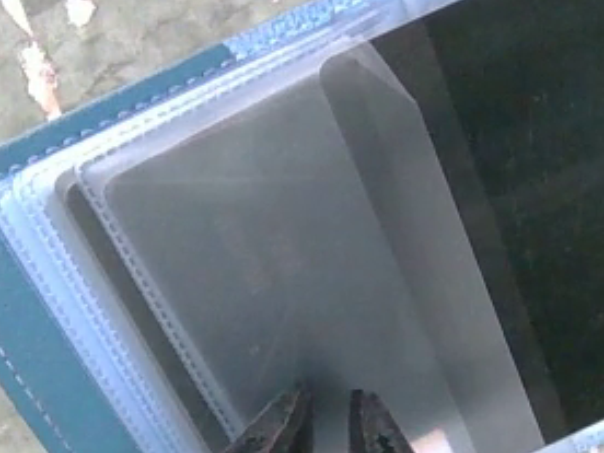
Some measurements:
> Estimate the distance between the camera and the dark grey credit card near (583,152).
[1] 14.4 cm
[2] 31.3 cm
[1] 14.4 cm
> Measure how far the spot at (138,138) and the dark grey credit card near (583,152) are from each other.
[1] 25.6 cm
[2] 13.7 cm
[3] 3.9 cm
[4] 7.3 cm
[4] 7.3 cm
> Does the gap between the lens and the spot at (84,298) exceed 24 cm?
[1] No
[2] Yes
[1] No
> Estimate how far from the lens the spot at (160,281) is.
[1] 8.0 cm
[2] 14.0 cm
[2] 14.0 cm
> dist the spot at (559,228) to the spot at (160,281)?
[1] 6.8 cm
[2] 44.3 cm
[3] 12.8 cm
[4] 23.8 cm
[1] 6.8 cm
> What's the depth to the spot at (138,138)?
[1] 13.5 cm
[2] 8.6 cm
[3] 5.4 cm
[1] 13.5 cm
